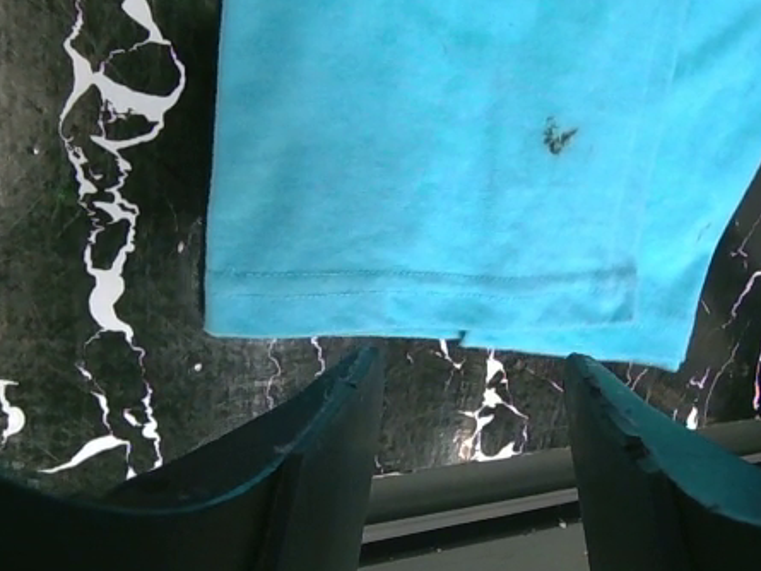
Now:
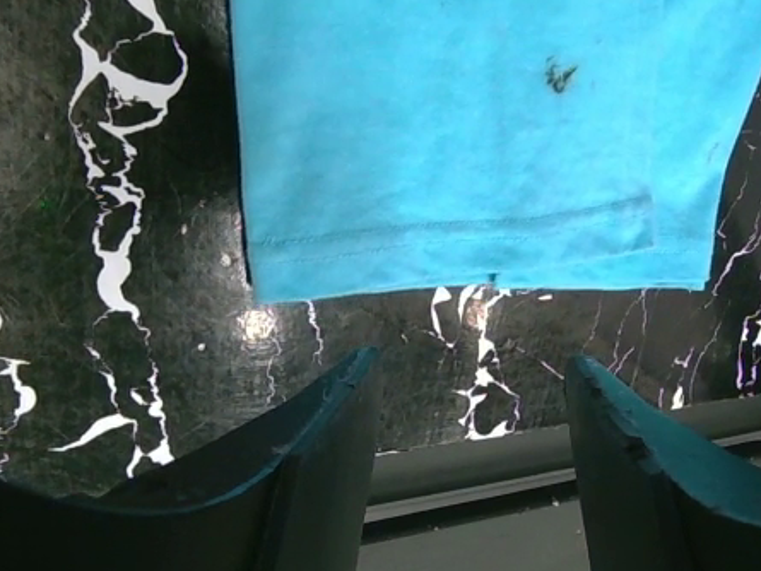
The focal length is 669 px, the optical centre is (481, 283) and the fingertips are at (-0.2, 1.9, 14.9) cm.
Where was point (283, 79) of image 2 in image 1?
[267, 105]
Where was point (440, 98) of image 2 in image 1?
[431, 144]
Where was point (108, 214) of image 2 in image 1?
[101, 231]
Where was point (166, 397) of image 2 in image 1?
[161, 418]
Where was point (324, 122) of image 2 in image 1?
[305, 154]
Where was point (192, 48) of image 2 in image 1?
[190, 59]
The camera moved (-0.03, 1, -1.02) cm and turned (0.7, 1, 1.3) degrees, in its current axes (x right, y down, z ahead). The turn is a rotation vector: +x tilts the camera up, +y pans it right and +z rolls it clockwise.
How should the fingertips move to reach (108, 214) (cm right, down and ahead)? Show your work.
Match in image 1: (101, 231)
Lens distortion: small
Corrected for the turn = (101, 231) rotated by (-0.7, -1, -1.3) degrees = (85, 248)
Disparity in y = 248 − 214 = 34 px
Pixels from centre = 248 − 283 = -35 px
Depth = (focal length × move down − pixels from centre × move ahead) ÷ disparity = (669 × 1 − (-35) × (-1.02)) ÷ 34 = (669 − 35.7) ÷ 34 = 633.3 ÷ 34 = 18.6 cm
Right of the camera = (x − centre x) × depth ÷ focal length = (108 − 481) × 18.6 ÷ 669 = -10.4 cm
Down from the camera = (y − centre y) × depth ÷ focal length = (214 − 283) × 18.6 ÷ 669 = -1.9 cm
Offset = (right, down, depth) − fingertips = (-10.4, -1.9, 18.6) − (-0.2, 1.9, 14.9) = (-10.2, -3.8, 3.7) cm
If I closed now, would that point be between the fingertips? no
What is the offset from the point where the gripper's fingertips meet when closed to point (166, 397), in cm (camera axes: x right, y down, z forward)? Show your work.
Match in image 1: (161, 418)
Lens distortion: small
Corrected for the turn = (161, 418) rotated by (-0.7, -1, -1.3) degrees = (149, 435)
Disparity in y = 435 − 397 = 38 px
Pixels from centre = 435 − 283 = 152 px
Depth = (focal length × move down − pixels from centre × move ahead) ÷ disparity = (669 × 1 − 152 × (-1.02)) ÷ 38 = (669 − (-155.04)) ÷ 38 = 824.04 ÷ 38 = 21.7 cm
Right of the camera = (x − centre x) × depth ÷ focal length = (166 − 481) × 21.7 ÷ 669 = -10.2 cm
Down from the camera = (y − centre y) × depth ÷ focal length = (397 − 283) × 21.7 ÷ 669 = 3.7 cm
Offset = (right, down, depth) − fingertips = (-10.2, 3.7, 21.7) − (-0.2, 1.9, 14.9) = (-10.0, 1.8, 6.8) cm
If I closed now, would that point be between the fingertips? no
